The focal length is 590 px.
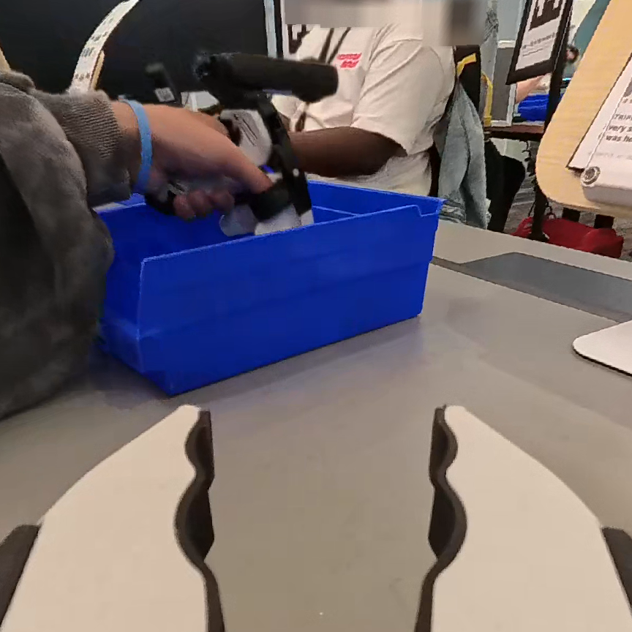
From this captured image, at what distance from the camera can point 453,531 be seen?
0.293 ft

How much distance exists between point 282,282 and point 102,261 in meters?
0.128

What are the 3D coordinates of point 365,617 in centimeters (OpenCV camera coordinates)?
(2.0, 12.7, 22.5)

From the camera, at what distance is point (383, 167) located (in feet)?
4.703

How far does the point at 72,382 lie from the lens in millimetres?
468

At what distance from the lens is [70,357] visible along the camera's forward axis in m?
0.445

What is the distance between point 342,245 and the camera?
488mm

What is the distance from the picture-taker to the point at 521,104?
3187mm

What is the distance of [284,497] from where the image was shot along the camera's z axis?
0.310 m

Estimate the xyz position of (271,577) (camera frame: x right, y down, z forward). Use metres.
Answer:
(-0.021, 0.121, 0.251)

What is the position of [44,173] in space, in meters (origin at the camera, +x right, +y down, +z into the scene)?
(-0.168, -0.080, 0.399)

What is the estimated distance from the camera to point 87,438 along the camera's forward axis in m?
0.381

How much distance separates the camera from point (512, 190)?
307.7 cm
